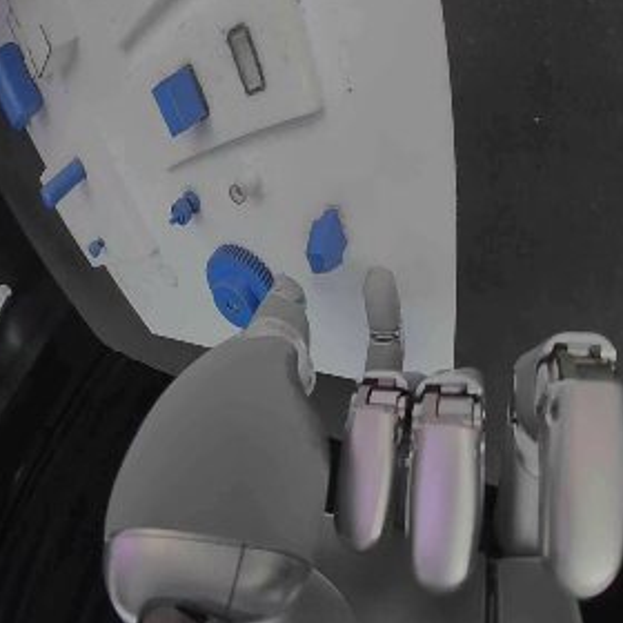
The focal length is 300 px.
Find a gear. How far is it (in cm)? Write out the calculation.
Location: (241, 281)
Edge pixels: (215, 303), (259, 259)
Size in pixels = sqrt((259 - 215)^2 + (303 - 259)^2) = 62 px
Actual size ≈ 4.2 cm
Depth = focal length * actual size / size in pixels = 300 * 4.2 / 62 = 20.3 cm
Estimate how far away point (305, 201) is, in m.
0.147
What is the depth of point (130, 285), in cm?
30.0
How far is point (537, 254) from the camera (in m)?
0.117
